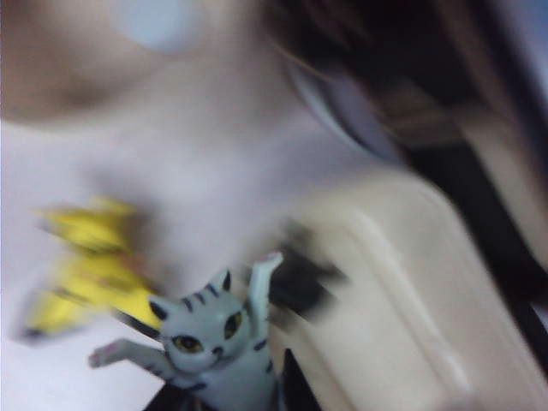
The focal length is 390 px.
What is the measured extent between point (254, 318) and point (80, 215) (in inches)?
4.47

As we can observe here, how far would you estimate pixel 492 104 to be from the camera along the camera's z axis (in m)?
0.109

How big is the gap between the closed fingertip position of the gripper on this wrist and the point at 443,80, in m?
0.095

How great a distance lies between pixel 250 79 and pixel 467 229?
0.407ft

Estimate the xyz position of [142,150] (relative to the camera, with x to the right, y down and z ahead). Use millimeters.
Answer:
(-66, -26, 188)

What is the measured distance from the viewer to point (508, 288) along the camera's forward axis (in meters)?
0.179

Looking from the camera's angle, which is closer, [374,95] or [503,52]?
[503,52]

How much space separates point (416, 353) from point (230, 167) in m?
0.147

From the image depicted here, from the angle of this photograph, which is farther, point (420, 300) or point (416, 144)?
point (420, 300)

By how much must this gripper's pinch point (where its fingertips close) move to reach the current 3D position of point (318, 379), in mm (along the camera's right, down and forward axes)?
(31, 58, 116)

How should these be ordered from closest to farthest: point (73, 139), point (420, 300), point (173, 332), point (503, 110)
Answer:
point (173, 332), point (503, 110), point (73, 139), point (420, 300)

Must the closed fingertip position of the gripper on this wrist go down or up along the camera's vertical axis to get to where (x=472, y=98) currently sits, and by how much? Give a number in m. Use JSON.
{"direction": "up", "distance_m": 0.067}

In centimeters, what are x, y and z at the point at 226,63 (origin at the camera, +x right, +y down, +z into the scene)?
(-2.6, -6.9, 19.2)

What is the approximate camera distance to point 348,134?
20.5cm

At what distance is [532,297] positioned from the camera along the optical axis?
0.592 ft

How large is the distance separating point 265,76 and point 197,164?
0.056 metres

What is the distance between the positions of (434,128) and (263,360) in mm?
97

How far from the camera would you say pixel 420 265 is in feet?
0.664

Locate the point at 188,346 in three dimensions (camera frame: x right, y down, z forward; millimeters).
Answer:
(-19, 29, 81)

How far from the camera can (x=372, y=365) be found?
216mm

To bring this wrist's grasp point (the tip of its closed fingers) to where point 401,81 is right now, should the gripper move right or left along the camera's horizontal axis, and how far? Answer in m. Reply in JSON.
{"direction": "right", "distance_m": 0.050}

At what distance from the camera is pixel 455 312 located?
206 millimetres

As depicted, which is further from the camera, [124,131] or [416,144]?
[124,131]

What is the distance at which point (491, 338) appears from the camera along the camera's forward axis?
0.647ft

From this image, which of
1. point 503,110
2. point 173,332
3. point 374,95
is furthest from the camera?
point 374,95

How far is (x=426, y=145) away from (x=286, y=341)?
0.399ft

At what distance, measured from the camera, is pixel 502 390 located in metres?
0.212
